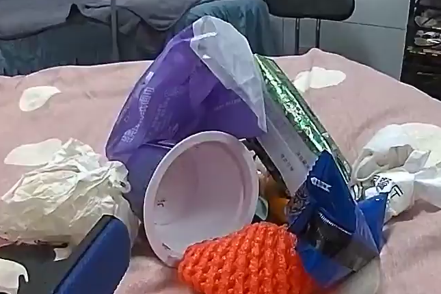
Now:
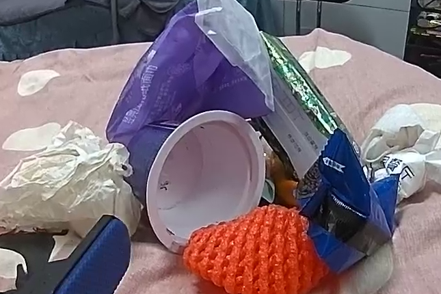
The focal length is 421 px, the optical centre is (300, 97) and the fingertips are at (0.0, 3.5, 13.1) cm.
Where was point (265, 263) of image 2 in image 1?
[255, 277]
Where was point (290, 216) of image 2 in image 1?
[279, 233]
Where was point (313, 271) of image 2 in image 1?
[301, 285]
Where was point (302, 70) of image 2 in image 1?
[296, 92]
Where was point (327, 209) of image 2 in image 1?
[315, 226]
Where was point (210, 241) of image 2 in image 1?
[204, 255]
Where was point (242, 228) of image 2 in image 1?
[234, 244]
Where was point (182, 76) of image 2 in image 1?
[178, 98]
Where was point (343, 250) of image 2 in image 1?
[329, 266]
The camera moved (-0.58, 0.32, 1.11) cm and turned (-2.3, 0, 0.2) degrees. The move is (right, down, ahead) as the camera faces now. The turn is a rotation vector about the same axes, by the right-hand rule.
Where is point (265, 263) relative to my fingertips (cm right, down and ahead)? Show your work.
In image 1: (255, 277)
Lens distortion: too large to triangulate
Estimated depth ≈ 18.5 cm
Right of the camera ≈ -1.7 cm
Down from the camera ≈ 7.7 cm
From the fingertips = (right, down, depth) - fingertips = (-1.7, 7.7, 18.5) - (0.0, 3.5, 13.1) = (-1.7, 4.2, 5.4) cm
Between the fingers? no
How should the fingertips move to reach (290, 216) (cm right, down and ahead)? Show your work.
In image 1: (279, 233)
Lens distortion: too large to triangulate
Estimated depth ≈ 20.3 cm
Right of the camera ≈ -0.5 cm
Down from the camera ≈ 5.9 cm
From the fingertips = (right, down, depth) - fingertips = (-0.5, 5.9, 20.3) - (0.0, 3.5, 13.1) = (-0.5, 2.4, 7.2) cm
Between the fingers? no
